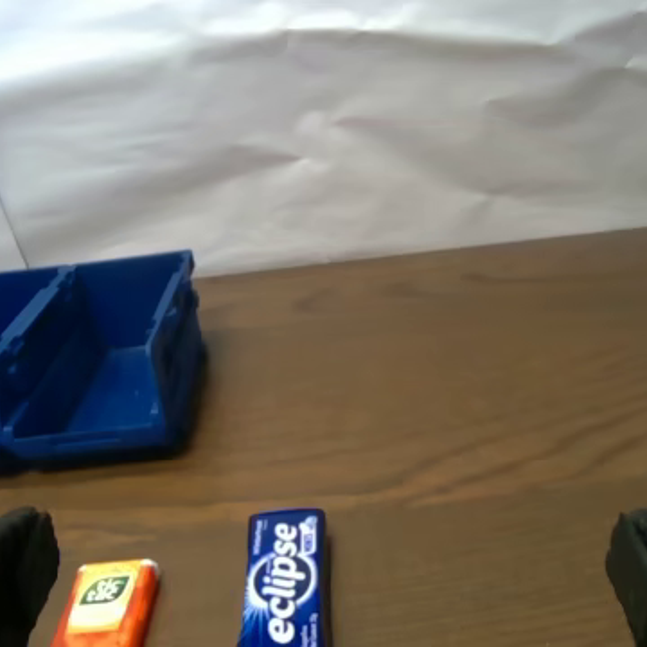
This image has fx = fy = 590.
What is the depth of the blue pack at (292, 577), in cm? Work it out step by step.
Physical span ≈ 3.4 cm
Opposite edges: (247, 577), (322, 577)
Apparent span = 322 − 247 = 75 px
Depth = focal length × physical span / apparent span = 590 × 3.4 / 75 = 26.7 cm
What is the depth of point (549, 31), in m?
0.524
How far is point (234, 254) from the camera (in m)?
0.609
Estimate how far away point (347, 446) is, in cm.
37.3
